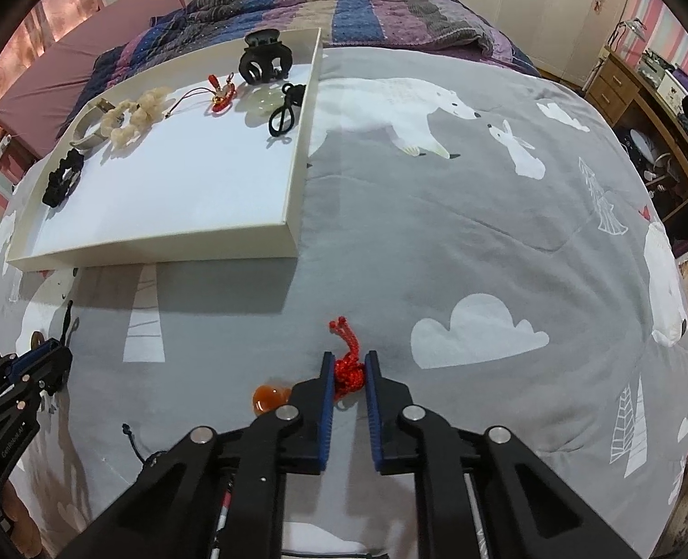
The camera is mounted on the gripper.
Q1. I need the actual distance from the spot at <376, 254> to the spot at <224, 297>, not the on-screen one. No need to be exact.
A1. 8 centimeters

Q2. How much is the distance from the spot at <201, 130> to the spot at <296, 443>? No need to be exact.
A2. 23 centimeters

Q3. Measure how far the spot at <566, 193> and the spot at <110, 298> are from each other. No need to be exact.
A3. 33 centimeters

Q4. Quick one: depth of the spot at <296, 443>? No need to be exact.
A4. 7 centimeters

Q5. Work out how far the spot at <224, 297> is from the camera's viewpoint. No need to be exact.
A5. 14 centimeters

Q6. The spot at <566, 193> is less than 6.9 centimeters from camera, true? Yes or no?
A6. No

